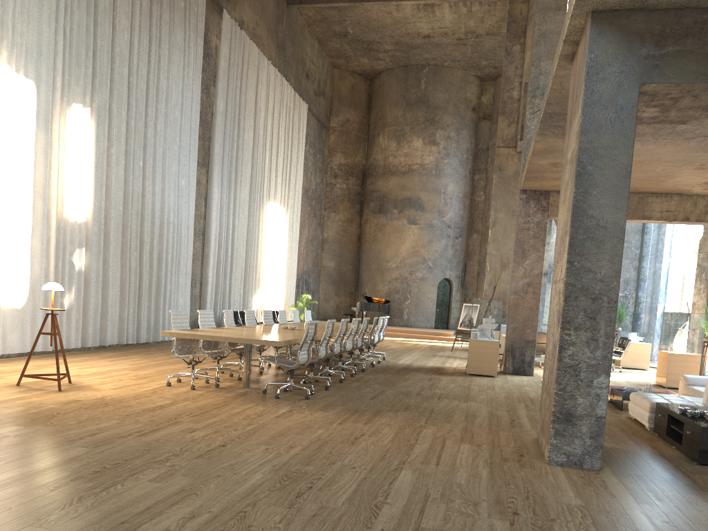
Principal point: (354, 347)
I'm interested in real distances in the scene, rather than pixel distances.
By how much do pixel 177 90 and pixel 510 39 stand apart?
36.2ft

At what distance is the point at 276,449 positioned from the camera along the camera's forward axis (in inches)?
205

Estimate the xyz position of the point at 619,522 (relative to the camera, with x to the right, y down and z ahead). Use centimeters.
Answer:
(173, 114, 395)

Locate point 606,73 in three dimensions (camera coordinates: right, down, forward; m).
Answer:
(2.11, -2.28, 5.06)

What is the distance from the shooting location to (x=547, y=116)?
782 centimetres

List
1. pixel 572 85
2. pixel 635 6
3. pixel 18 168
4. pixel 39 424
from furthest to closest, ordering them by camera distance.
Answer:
pixel 18 168 → pixel 572 85 → pixel 39 424 → pixel 635 6

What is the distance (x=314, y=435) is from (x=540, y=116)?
5.29 metres

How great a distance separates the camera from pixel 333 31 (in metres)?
23.3

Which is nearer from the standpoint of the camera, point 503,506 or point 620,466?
point 503,506

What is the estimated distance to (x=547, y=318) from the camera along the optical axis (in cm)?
2551

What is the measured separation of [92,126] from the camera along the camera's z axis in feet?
36.7

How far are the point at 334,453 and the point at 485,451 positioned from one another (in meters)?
1.47

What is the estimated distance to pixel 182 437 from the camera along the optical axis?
17.7 ft

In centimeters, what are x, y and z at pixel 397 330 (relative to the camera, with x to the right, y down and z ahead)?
(178, -68, 2465)

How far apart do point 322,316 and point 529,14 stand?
47.4 feet

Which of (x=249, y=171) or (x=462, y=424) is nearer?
(x=462, y=424)

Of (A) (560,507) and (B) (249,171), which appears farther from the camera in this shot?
(B) (249,171)

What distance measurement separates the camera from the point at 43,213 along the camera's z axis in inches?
399

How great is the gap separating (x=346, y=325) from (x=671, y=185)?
668 cm

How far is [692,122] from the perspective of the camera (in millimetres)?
5890

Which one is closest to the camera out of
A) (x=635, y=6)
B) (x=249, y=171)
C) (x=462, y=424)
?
(x=635, y=6)

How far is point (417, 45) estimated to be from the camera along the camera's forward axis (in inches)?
946

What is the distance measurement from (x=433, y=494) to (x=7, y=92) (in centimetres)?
898
